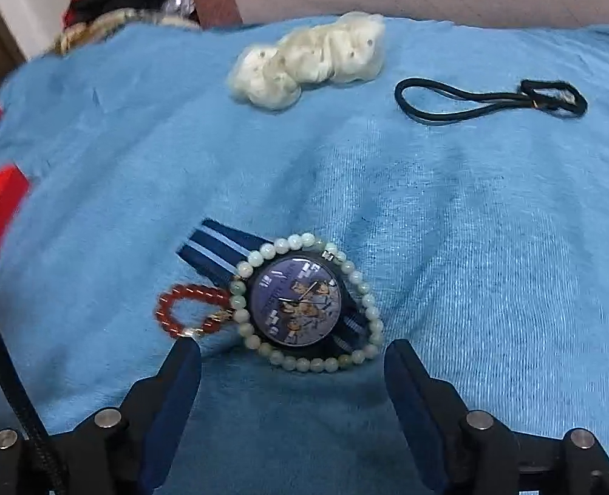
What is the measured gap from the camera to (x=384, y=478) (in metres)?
0.110

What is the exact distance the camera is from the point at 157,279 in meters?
0.188

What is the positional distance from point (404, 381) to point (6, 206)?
343 millimetres

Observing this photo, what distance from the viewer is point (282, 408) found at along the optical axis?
13.4cm

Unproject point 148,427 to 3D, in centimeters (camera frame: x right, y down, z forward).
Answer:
(-3.6, 4.3, 7.5)

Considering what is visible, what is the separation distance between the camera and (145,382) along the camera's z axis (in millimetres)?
92

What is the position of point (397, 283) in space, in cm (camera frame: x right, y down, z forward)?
(4.0, 1.6, 15.7)

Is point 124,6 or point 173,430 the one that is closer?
point 173,430

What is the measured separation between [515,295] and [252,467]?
12.7cm

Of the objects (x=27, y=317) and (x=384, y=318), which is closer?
(x=384, y=318)

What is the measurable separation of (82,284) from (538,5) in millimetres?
537

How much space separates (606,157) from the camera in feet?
0.558

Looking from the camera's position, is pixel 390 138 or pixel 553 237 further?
pixel 390 138

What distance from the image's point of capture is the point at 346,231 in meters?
0.175

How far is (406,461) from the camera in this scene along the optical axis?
0.113 metres

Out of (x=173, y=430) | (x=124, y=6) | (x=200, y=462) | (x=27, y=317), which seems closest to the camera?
(x=173, y=430)

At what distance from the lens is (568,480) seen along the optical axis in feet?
0.167

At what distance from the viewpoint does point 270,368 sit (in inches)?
5.71

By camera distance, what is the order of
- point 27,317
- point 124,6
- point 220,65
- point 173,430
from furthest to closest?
point 124,6, point 220,65, point 27,317, point 173,430

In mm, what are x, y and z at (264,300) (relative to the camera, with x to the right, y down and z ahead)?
(-15, 20, 141)

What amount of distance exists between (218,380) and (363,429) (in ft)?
0.205

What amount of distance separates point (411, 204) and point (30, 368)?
0.231m

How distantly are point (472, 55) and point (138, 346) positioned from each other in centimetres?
32.9
